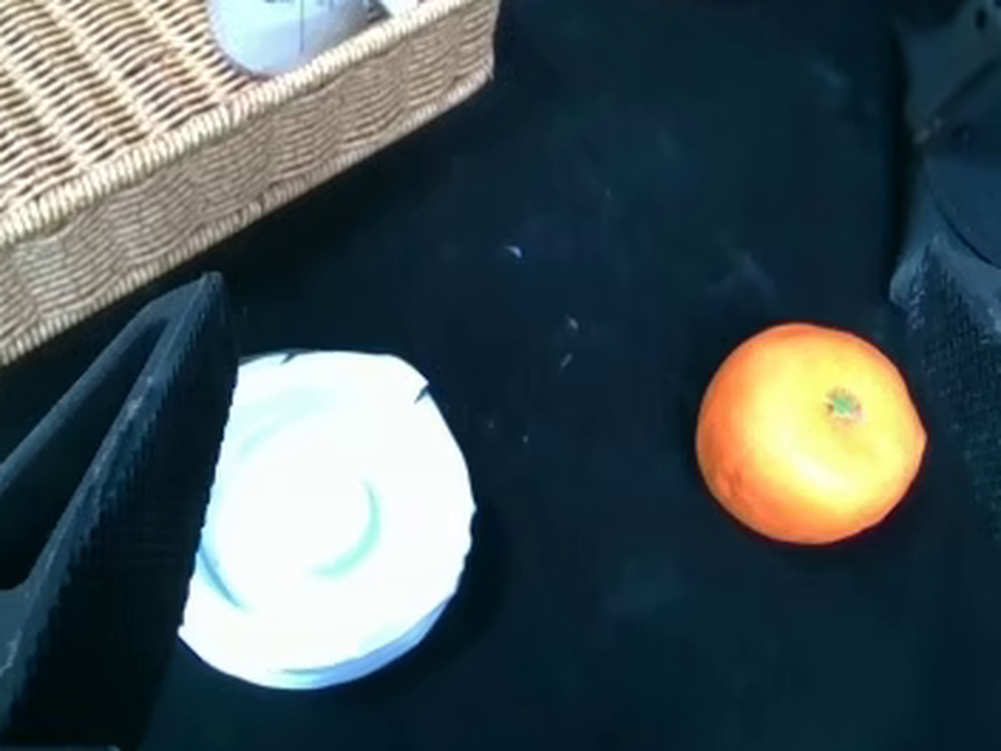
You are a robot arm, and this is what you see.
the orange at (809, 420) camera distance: 29.6 centimeters
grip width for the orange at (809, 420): 7.1 centimeters
